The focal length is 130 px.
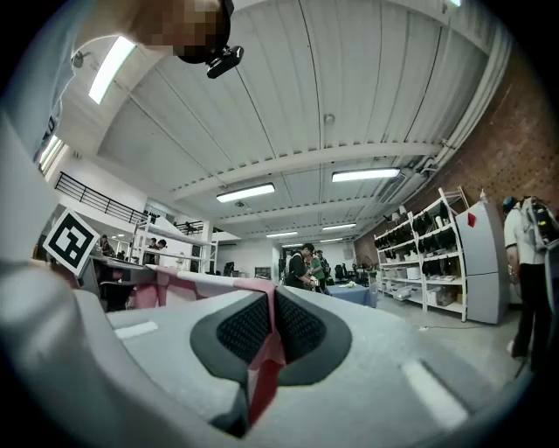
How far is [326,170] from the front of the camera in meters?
2.31

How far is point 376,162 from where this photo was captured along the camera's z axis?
2.01 meters

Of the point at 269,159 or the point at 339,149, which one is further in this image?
the point at 269,159

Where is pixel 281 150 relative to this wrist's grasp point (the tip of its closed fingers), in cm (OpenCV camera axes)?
(8.0, -111.0, 178.4)

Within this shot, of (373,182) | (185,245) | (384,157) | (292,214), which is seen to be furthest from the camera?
(185,245)

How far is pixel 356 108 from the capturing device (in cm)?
118.0

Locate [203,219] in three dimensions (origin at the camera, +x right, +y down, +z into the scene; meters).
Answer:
(-2.191, -0.011, 3.604)

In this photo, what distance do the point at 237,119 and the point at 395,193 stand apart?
3.58m

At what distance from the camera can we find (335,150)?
177.2cm

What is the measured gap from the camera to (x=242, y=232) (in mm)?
5151

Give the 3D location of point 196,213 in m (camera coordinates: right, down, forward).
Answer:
(-2.274, -0.158, 3.360)

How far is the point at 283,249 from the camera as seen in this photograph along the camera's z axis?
562.3 cm

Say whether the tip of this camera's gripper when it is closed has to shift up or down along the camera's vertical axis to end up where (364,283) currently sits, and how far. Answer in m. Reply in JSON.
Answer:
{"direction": "down", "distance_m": 2.493}

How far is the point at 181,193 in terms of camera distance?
2486mm

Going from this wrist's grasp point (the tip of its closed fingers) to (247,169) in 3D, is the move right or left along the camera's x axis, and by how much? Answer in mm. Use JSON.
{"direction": "left", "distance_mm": 490}

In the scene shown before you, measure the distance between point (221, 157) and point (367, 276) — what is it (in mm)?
6141

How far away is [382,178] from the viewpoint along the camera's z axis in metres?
2.47

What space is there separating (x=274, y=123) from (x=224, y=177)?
1283 millimetres

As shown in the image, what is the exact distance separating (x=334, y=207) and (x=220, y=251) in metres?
4.95

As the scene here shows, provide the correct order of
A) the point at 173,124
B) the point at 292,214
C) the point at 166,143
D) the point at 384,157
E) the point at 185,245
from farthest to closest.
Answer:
the point at 185,245
the point at 292,214
the point at 384,157
the point at 166,143
the point at 173,124

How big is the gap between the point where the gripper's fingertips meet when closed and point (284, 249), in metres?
5.67

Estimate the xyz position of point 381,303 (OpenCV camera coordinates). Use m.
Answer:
(2.673, 2.143, 2.507)

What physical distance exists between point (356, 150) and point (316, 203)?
1.98 m

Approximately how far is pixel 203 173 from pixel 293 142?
1.74 meters

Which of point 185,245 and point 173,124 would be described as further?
point 185,245

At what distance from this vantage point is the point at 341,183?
268.2 cm

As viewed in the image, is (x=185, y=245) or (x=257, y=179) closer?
(x=257, y=179)
